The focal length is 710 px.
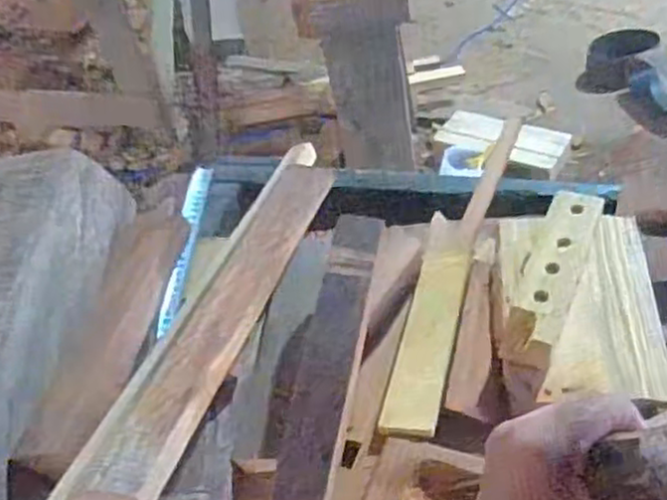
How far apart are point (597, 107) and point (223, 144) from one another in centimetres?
108.8

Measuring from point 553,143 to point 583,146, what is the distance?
0.806 feet

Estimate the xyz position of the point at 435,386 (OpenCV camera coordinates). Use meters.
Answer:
(0.079, 0.105, 0.534)

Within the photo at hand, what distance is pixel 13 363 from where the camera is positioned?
0.577m

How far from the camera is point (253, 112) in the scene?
6.952 ft

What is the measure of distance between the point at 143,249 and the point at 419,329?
0.240 metres

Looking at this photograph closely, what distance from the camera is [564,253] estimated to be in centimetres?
55.6

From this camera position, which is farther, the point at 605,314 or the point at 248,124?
the point at 248,124

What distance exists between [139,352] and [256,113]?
1625 millimetres

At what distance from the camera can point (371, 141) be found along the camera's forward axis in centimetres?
170.2

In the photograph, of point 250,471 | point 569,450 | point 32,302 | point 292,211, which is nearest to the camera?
point 569,450

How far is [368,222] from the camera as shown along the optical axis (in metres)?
0.593

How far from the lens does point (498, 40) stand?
2.669 meters

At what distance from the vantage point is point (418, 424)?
0.515m

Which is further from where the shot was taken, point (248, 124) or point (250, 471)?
point (248, 124)

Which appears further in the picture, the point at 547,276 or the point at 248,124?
the point at 248,124

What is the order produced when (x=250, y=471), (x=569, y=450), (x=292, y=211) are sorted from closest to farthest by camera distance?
(x=569, y=450), (x=250, y=471), (x=292, y=211)

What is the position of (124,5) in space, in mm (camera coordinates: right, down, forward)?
(-607, -723, 2277)

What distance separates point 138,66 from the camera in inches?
92.09

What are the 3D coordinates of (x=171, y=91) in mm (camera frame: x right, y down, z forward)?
(-503, -498, 2393)

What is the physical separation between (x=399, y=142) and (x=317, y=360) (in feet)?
4.158

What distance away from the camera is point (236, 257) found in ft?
2.114

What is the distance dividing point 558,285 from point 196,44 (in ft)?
6.988
